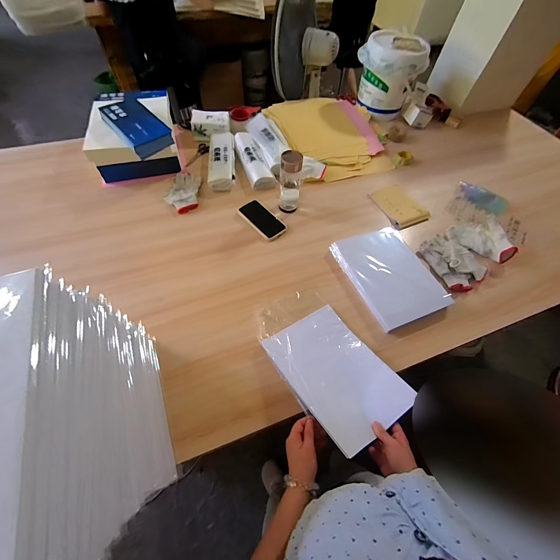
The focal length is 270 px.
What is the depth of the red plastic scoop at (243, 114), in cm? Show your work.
Edges: (229, 115), (261, 110)
Actual size parallel to the image plane ≈ 13.4 cm
Size in pixels = sqrt((261 - 229)^2 + (115 - 110)^2) = 32 px
Distance = focal length * actual size / size in pixels = 270 * 13.4 / 32 = 113.1 cm
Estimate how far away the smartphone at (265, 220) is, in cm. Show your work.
Edges: (245, 204), (280, 236)
Actual size parallel to the image plane ≈ 15.3 cm
Size in pixels = sqrt((280 - 245)^2 + (236 - 204)^2) = 47 px
Distance = focal length * actual size / size in pixels = 270 * 15.3 / 47 = 87.9 cm
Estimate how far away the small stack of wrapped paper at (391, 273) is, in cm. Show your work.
Edges: (362, 234), (420, 318)
Actual size parallel to the image plane ≈ 29.3 cm
Size in pixels = sqrt((420 - 362)^2 + (318 - 234)^2) = 102 px
Distance = focal length * actual size / size in pixels = 270 * 29.3 / 102 = 77.6 cm
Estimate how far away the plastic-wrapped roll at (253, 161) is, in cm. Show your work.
Edges: (236, 133), (268, 188)
Actual size parallel to the image plane ≈ 24.2 cm
Size in pixels = sqrt((268 - 236)^2 + (188 - 133)^2) = 64 px
Distance = focal length * actual size / size in pixels = 270 * 24.2 / 64 = 102.1 cm
